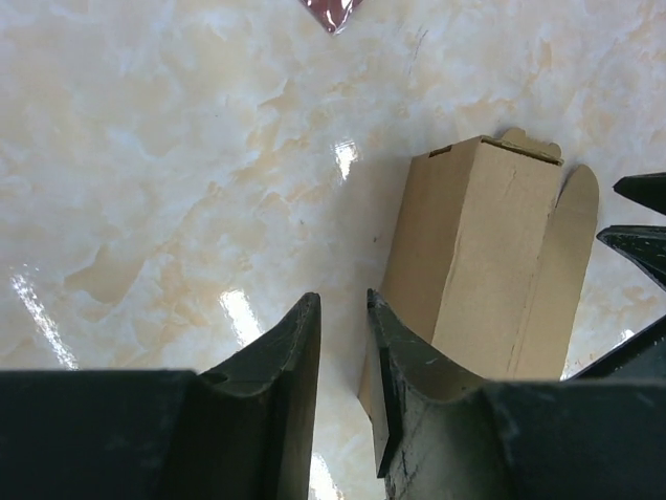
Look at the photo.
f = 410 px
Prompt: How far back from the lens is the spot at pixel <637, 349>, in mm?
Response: Its depth is about 395 mm.

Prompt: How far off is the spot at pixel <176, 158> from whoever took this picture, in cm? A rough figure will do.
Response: 24 cm.

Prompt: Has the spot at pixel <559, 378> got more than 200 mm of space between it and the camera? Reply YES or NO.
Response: YES

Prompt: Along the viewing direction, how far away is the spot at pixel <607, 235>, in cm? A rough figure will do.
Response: About 27 cm from the camera.

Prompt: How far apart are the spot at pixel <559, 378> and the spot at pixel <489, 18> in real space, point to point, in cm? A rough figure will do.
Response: Looks like 30 cm.

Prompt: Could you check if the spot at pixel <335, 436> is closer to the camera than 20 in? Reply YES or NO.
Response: YES

